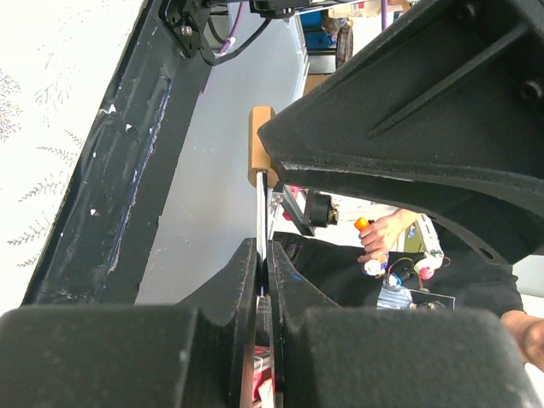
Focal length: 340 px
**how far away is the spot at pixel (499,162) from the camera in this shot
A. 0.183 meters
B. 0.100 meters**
B

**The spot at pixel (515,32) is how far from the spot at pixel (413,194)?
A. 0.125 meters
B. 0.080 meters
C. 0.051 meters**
B

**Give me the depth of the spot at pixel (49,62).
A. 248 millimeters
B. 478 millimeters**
A

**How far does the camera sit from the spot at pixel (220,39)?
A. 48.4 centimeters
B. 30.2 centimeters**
A

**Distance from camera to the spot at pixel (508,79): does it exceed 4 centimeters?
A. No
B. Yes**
B

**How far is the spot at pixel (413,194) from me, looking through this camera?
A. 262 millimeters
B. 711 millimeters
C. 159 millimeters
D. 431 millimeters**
C

